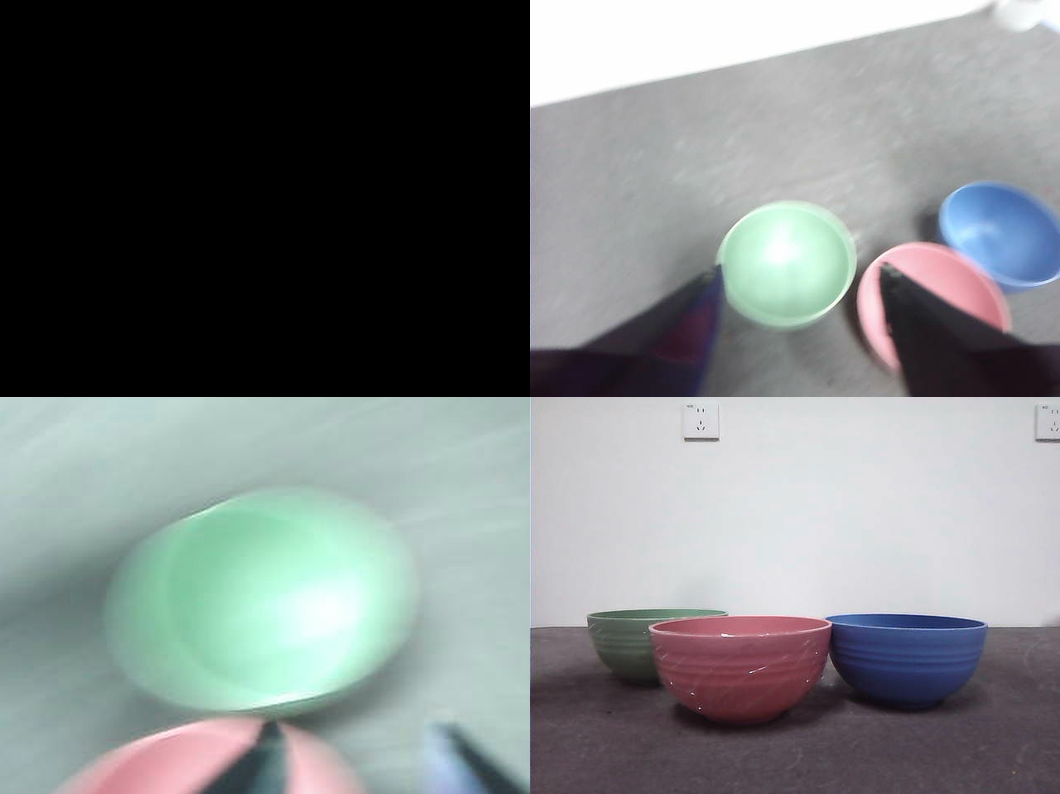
between the green bowl at pixel (259, 598) and the spot at pixel (381, 456) which is further from camera Answer: the spot at pixel (381, 456)
Please give distance of the green bowl at pixel (259, 598) from the spot at pixel (485, 435). Answer: ~27.3 centimeters
How far is the spot at pixel (48, 496) from me, looking through this camera? Answer: ~53.1 centimeters
